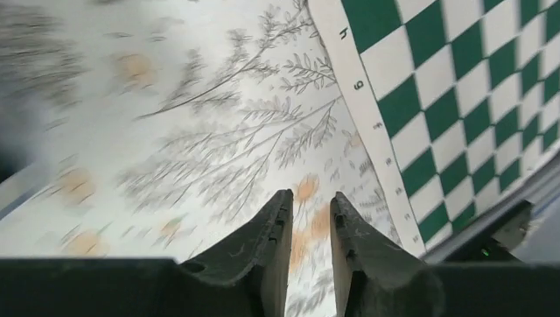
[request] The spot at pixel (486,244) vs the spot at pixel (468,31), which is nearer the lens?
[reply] The spot at pixel (468,31) is closer.
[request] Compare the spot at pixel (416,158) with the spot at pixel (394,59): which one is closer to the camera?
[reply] The spot at pixel (394,59) is nearer the lens.
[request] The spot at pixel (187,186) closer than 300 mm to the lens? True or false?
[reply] True
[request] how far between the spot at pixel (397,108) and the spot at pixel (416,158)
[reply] About 57 mm.
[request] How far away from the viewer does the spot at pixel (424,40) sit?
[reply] Roughly 249 mm.
